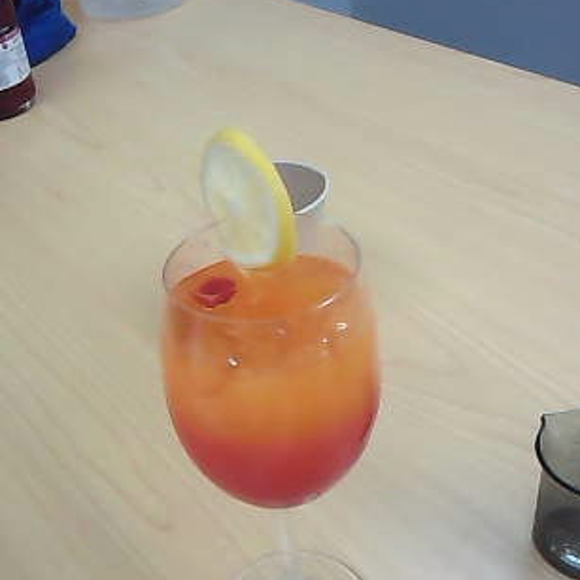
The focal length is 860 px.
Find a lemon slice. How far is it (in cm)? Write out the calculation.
Pixel: (246, 199)
Endpoints: (221, 129), (271, 266)
Apparent size = √((271 - 221)² + (266 - 129)²) = 146 px
Actual size ≈ 4.9 cm
Depth = focal length × actual size / apparent size = 860 × 4.9 / 146 = 28.9 cm
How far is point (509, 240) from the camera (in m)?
0.62
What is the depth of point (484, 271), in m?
0.60
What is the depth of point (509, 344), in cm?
53.5
